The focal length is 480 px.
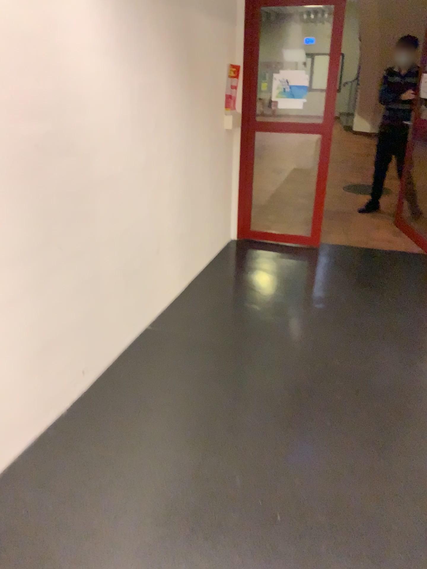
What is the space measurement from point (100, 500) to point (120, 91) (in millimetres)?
1844

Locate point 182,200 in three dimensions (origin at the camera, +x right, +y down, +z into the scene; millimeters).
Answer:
(-212, -549, 3332)

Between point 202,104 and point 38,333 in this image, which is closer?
point 38,333

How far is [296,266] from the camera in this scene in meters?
4.02

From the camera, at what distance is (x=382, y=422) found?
7.34ft

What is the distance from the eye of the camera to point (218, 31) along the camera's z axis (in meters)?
3.73

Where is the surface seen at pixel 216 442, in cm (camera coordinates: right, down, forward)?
(1, 72, 208)

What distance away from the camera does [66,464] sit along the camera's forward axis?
1937mm

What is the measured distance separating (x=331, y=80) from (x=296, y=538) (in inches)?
136

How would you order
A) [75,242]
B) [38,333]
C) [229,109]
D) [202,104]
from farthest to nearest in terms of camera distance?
[229,109]
[202,104]
[75,242]
[38,333]

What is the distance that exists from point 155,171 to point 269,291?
1292mm

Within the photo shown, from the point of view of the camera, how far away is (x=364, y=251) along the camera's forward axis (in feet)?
14.3

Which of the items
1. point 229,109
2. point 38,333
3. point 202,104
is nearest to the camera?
point 38,333

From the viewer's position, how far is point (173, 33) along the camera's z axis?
2922mm

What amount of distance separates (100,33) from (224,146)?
2077 millimetres

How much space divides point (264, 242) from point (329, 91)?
1415mm

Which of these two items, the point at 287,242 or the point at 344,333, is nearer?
the point at 344,333

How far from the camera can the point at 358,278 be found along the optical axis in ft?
12.5

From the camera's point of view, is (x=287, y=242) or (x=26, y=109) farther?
(x=287, y=242)

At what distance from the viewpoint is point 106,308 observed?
8.28ft

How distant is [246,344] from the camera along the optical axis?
9.44 ft

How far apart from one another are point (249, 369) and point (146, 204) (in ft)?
3.69

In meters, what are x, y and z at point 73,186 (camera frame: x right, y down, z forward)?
(-0.61, -0.40, 2.08)
